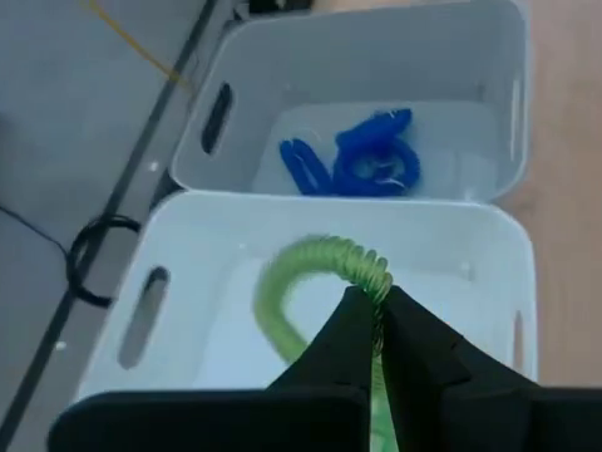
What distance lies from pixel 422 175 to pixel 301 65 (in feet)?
0.406

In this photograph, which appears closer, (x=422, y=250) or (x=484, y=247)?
(x=484, y=247)

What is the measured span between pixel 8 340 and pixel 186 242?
1.633m

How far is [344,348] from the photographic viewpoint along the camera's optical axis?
0.230 ft

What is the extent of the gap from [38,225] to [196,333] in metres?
1.790

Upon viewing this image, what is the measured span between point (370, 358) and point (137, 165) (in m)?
1.786

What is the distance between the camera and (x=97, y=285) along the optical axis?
1.354 metres

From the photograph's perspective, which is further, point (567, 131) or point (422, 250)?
point (567, 131)

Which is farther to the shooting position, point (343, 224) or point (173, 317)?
point (173, 317)

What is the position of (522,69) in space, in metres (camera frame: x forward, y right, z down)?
(0.197, 0.112, -0.079)

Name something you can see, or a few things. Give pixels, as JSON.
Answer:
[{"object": "green spring keychain", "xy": [320, 254]}]

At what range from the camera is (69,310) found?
1463 millimetres

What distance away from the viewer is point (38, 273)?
5.258 ft

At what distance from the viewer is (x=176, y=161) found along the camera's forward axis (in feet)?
0.801

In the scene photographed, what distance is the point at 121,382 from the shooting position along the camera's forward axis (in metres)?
0.211

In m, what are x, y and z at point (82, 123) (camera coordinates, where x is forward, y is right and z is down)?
(1.935, -0.996, -0.466)

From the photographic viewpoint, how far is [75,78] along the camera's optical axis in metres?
2.128

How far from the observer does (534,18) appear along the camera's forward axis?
29.2cm
